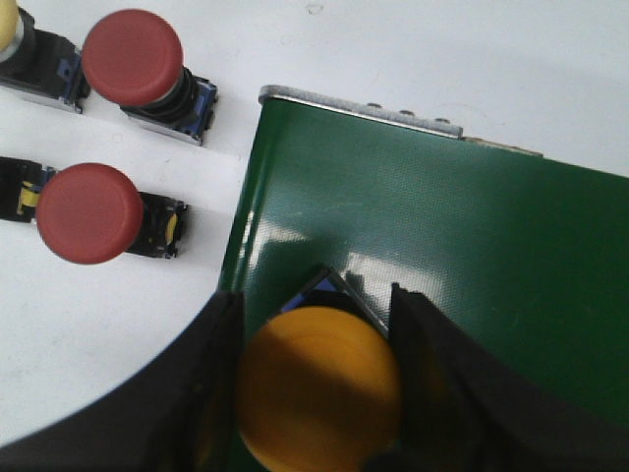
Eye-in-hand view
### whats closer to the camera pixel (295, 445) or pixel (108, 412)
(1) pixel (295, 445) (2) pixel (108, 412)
(2)

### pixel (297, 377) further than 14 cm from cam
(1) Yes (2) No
(2)

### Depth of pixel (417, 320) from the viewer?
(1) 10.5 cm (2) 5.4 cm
(1)

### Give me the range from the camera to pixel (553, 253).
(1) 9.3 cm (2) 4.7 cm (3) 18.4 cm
(3)

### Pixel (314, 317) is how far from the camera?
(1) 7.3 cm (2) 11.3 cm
(2)

